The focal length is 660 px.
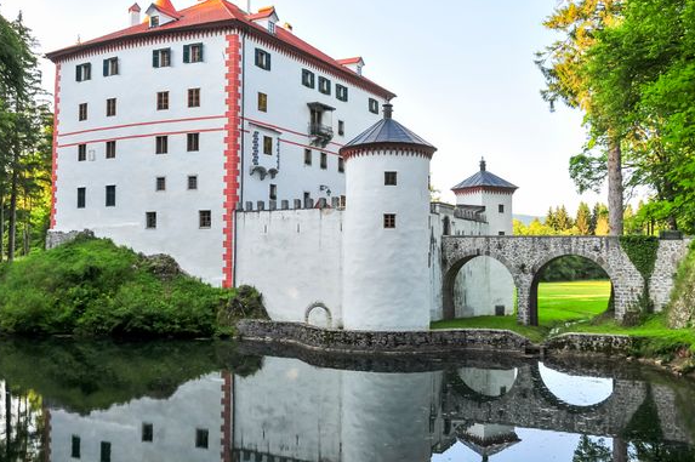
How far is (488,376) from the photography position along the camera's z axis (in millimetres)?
20086

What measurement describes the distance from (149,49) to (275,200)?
9698mm

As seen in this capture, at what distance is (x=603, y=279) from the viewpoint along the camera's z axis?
210 feet

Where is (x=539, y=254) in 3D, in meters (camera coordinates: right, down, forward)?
(8.04, 0.96, 27.64)

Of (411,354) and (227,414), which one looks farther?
(411,354)

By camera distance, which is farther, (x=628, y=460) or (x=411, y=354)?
(x=411, y=354)

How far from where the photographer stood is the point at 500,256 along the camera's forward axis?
2841cm

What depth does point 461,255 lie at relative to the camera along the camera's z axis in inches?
1171

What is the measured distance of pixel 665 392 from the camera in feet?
57.0

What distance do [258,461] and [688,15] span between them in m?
12.7

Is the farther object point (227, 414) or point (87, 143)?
point (87, 143)

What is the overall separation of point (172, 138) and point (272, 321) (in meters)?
10.6

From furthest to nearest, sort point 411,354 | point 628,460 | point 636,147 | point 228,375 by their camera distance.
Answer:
point 636,147 → point 411,354 → point 228,375 → point 628,460

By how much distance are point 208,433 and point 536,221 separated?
6989 cm

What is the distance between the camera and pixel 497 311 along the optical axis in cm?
3490

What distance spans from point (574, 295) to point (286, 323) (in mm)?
23764

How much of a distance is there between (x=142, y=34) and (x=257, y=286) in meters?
13.7

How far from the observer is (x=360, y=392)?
17880 mm

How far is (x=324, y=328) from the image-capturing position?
27459 millimetres

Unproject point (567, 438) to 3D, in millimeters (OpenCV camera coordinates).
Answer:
(4598, 4342, 13875)

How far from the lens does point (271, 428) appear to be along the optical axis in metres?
14.9

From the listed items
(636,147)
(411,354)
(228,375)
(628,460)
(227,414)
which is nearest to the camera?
(628,460)

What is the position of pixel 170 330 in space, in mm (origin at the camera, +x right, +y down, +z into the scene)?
(-7512, 4216, 27876)
